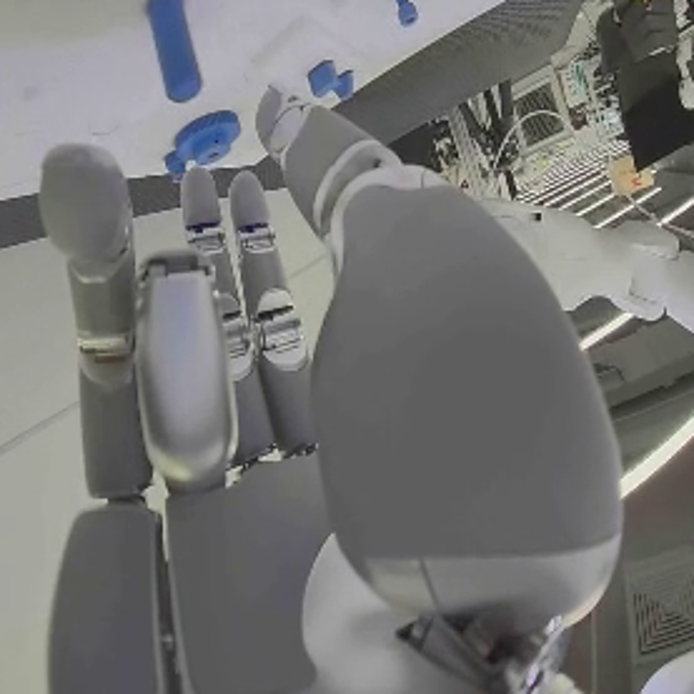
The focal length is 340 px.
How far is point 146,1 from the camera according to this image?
97mm

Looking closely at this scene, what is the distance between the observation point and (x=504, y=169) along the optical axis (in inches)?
27.54

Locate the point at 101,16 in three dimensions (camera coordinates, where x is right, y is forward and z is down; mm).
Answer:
(-108, 90, -107)

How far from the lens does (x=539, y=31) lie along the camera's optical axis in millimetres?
326

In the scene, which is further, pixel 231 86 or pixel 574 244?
pixel 574 244

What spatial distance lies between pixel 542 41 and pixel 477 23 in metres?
0.221

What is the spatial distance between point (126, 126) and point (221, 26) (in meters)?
0.103

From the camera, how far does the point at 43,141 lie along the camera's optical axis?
0.142 m

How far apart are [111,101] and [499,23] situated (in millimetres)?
385

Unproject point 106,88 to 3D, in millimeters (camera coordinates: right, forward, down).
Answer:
(-139, 137, -110)

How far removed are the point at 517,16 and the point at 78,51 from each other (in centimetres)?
40.9

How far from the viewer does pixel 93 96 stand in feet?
0.444

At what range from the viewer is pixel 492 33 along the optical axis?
297 millimetres

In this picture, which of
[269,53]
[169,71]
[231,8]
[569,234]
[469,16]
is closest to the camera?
[169,71]

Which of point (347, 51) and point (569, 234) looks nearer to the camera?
point (347, 51)

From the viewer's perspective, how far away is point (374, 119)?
0.464 metres

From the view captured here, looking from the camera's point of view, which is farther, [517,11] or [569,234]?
[569,234]

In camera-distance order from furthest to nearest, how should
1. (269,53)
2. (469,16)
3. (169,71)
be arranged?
(469,16)
(269,53)
(169,71)

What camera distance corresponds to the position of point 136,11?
99mm

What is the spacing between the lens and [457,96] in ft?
1.676

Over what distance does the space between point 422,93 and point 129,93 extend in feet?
1.378

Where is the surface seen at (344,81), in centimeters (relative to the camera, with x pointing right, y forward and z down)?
(-0.2, 25.2, -18.3)

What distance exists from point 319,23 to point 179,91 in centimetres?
12.3
